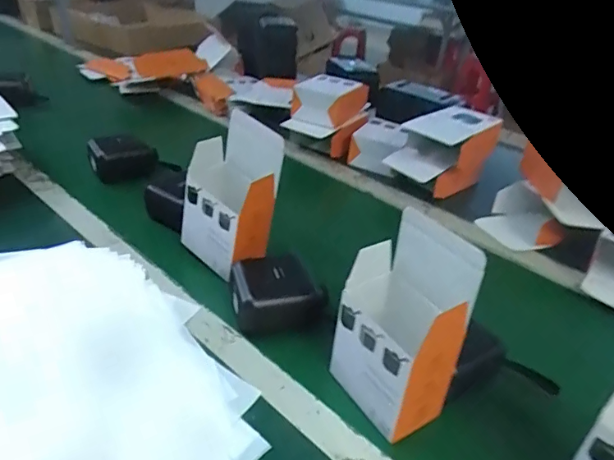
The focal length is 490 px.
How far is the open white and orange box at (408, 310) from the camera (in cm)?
44.2
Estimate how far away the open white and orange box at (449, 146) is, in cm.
85.3
